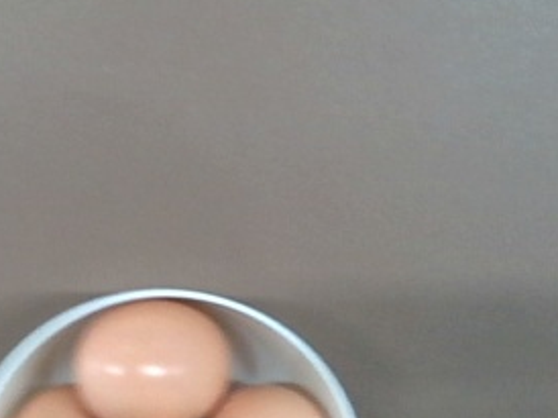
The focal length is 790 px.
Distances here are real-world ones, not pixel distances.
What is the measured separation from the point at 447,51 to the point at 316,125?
51mm

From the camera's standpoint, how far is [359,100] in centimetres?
27.5

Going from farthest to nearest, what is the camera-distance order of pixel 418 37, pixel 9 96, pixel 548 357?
pixel 548 357 → pixel 418 37 → pixel 9 96

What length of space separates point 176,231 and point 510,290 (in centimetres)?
11.8

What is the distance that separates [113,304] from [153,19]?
0.097 m

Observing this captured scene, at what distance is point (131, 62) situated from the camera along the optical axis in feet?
0.852

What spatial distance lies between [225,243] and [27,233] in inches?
2.66

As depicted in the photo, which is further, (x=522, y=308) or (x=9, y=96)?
(x=522, y=308)

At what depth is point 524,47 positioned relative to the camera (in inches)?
11.17

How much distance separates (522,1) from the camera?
0.925 ft

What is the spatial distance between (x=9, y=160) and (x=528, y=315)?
0.616 ft

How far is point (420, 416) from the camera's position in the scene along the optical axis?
0.954 ft

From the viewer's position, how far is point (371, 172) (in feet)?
0.914

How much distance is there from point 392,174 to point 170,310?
94 millimetres

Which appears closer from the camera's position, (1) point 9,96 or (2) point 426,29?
(1) point 9,96

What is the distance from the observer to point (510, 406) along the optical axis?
29.6cm

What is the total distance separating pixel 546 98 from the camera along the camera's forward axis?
28.7cm

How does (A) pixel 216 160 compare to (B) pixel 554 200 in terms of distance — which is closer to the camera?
(A) pixel 216 160

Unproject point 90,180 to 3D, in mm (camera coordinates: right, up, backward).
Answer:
(-64, 10, -261)

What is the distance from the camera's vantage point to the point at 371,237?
0.281 m

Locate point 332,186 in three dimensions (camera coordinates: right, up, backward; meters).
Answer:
(0.017, 0.008, -0.277)

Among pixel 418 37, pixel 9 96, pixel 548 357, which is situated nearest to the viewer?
pixel 9 96

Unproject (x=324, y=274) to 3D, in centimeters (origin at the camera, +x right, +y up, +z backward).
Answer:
(1.5, -2.2, -27.9)
